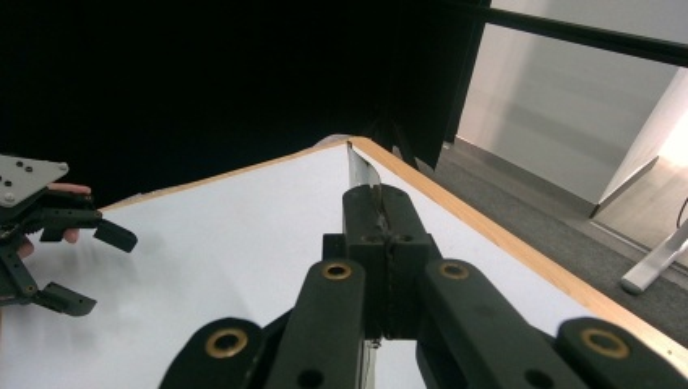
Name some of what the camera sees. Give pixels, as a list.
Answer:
- snack packet (357, 166)

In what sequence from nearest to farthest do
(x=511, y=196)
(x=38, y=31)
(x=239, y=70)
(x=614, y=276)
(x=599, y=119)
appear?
(x=38, y=31) → (x=239, y=70) → (x=614, y=276) → (x=599, y=119) → (x=511, y=196)

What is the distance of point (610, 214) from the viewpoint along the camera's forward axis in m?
1.545

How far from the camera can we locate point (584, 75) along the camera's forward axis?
135.0 cm

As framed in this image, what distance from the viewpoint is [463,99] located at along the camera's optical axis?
181.3cm

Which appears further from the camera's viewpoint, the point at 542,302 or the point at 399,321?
the point at 542,302

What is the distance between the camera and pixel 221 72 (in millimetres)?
1043

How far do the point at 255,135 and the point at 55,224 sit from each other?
92.6 cm

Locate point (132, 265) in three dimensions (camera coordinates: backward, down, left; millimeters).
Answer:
(-396, 80, 238)

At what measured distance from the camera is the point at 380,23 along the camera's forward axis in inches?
51.71

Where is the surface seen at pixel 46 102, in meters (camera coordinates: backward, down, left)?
(-0.825, -0.215, 0.701)

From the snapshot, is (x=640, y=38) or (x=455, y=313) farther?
(x=640, y=38)

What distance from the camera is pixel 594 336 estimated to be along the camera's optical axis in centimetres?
5.7

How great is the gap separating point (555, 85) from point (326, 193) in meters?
1.366

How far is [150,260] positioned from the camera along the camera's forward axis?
40.3cm

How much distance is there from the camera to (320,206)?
496 mm

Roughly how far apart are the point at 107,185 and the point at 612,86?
1.737 m

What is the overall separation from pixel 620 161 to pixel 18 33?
187.4cm
